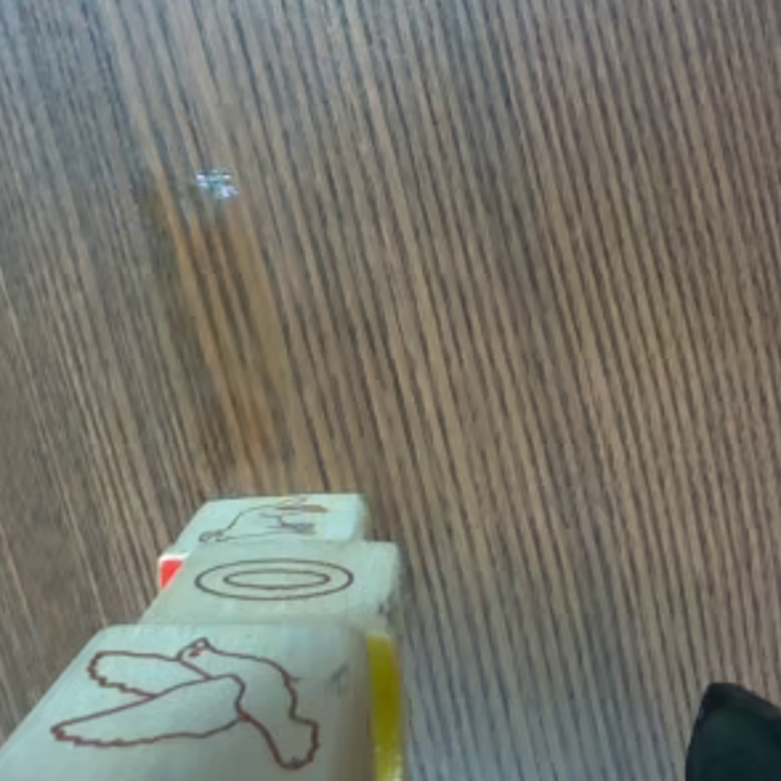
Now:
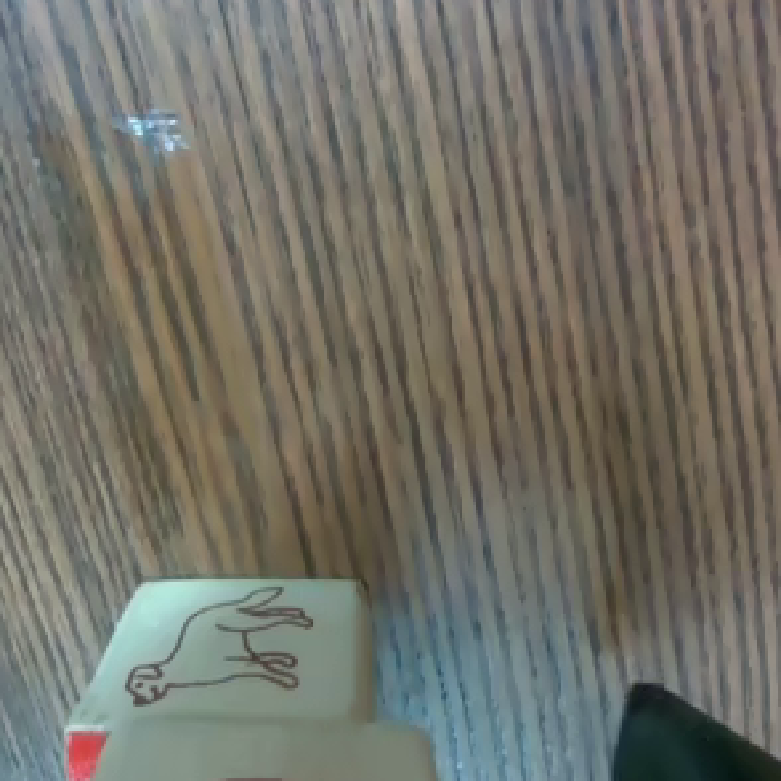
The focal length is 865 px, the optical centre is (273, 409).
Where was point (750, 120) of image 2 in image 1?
[603, 160]
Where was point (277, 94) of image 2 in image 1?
[294, 156]
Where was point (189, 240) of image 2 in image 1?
[238, 254]
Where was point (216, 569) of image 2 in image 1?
[258, 489]
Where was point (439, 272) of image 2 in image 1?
[406, 268]
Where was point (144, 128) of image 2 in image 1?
[208, 182]
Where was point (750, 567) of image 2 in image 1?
[641, 471]
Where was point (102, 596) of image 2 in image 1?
[176, 515]
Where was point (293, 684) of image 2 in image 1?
[312, 533]
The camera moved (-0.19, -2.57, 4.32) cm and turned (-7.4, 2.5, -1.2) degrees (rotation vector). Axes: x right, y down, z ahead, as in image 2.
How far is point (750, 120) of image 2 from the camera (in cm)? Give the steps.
Same point in image 1: (603, 160)
Lens distortion: small
With the camera's turn undone = (603, 160) rotated by (7.4, -2.5, 1.2) degrees = (581, 46)
Parallax in x = 581 - 750 = -169 px
Pixels from centre = 581 - 273 = 308 px
Depth = (focal length * move right - pixels from centre * move ahead) / parallax = (865 * (-0.19) - 308 * 4.32) / (-169) = (-164.35 - 1330.56) / (-169) = -1494.91 / (-169) = 8.8 cm
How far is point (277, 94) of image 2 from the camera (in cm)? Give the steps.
Same point in image 1: (294, 156)
Lens distortion: small
With the camera's turn undone = (294, 156) rotated by (7.4, -2.5, 1.2) degrees = (263, 29)
Parallax in y = 29 - 94 = -65 px
Pixels from centre = 29 - 409 = -380 px
Depth = (focal length * move down - pixels from centre * move ahead) / parallax = (865 * (-2.57) - (-380) * 4.32) / (-65) = (-2223.05 - (-1641.6)) / (-65) = -581.45 / (-65) = 8.9 cm
